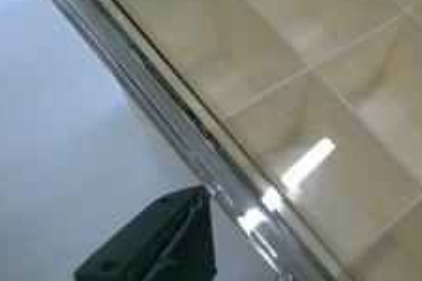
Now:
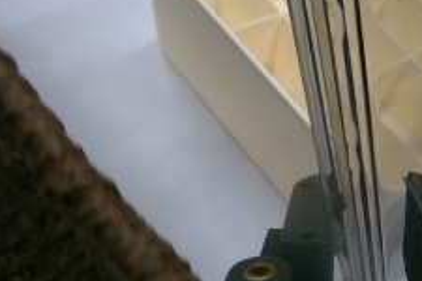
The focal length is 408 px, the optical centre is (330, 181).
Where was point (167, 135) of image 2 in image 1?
hidden
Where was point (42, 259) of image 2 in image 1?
out of view
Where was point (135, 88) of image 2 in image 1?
[104, 189]
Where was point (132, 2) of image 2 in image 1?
hidden
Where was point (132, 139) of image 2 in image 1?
hidden
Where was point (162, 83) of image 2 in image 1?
[142, 174]
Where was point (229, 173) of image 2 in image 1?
out of view
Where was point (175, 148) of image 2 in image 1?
out of view
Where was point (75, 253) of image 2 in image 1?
out of view
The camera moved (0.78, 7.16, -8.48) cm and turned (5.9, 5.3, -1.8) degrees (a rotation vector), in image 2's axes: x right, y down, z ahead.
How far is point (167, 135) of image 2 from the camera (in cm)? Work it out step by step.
In image 1: hidden, so can't triangulate
Depth ≈ 23.2 cm
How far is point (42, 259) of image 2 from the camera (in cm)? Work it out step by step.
In image 1: out of view, so can't triangulate
Depth ≈ 17.8 cm
